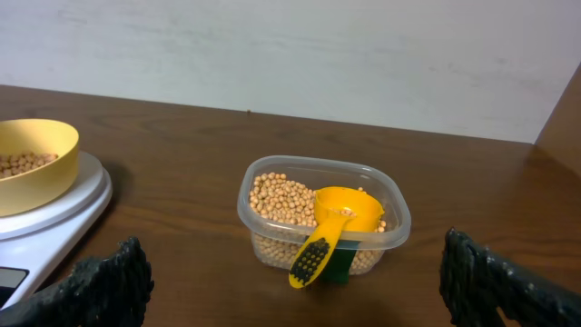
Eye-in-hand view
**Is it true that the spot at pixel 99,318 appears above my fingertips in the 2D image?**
No.

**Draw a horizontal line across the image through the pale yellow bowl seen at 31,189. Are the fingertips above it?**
No.

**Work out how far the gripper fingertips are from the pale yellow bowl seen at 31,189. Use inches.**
My estimate: 10.5 inches.

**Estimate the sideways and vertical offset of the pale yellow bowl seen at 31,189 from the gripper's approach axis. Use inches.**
Move the gripper 8.6 inches to the left and 2.1 inches down.

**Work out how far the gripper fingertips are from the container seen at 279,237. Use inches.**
My estimate: 5.7 inches.

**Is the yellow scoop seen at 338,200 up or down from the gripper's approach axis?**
For pointing at the yellow scoop seen at 338,200, the required vertical shift in the end effector's frame is down.

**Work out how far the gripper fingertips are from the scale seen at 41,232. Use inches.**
My estimate: 11.0 inches.

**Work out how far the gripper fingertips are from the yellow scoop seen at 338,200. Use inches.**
My estimate: 8.8 inches.

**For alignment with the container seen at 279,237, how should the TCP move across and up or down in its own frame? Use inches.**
Aligning the claw with the container seen at 279,237 in the gripper frame takes 0.3 inches to the left and 3.2 inches down.

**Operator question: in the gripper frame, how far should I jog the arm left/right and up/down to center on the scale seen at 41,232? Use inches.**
To center the scale seen at 41,232 on the tool axis, the gripper moves 8.8 inches to the left and 3.8 inches down.

